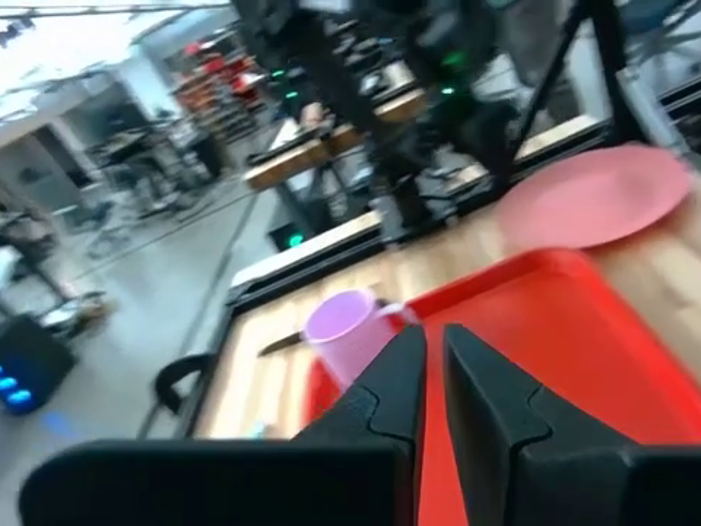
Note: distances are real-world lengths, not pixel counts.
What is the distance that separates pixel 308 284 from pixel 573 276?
460mm

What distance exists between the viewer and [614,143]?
0.700 m

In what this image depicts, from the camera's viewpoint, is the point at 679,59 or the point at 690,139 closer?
the point at 690,139

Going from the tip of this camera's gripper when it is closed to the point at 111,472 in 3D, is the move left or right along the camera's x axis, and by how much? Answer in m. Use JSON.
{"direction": "left", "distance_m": 0.038}

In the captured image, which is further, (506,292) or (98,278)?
(98,278)

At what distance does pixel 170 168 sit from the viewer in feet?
18.466

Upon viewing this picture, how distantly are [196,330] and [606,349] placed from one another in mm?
2892

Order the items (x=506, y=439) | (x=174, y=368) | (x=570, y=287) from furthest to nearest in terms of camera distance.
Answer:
(x=174, y=368)
(x=570, y=287)
(x=506, y=439)

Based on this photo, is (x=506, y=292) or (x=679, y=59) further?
(x=679, y=59)

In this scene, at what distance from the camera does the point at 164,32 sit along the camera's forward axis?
5230 mm

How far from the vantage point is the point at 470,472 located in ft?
0.282

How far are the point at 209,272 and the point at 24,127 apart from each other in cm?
286.1

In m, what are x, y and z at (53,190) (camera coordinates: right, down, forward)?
(-3.062, -0.749, 5.185)

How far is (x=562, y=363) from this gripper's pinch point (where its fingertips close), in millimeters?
382

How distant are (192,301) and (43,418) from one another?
1.088 meters

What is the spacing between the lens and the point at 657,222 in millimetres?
528

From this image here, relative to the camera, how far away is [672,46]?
2148 millimetres

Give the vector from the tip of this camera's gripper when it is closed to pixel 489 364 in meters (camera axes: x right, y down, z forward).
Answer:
(0.004, -0.002, -0.027)

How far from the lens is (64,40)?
16.375 ft

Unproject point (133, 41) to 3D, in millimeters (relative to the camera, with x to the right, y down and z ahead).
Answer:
(-2258, -2321, 5176)

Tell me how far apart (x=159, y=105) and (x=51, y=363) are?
319.1 cm

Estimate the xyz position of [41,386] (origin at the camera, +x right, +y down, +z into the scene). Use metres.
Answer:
(-1.968, 0.792, 3.199)

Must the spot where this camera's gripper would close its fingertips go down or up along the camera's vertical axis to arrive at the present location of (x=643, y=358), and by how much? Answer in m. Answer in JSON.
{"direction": "down", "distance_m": 0.064}

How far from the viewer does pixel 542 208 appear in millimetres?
669

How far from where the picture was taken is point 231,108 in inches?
221.20

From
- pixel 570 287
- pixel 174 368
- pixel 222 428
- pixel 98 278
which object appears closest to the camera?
pixel 570 287

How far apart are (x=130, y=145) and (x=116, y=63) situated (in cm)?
83.4
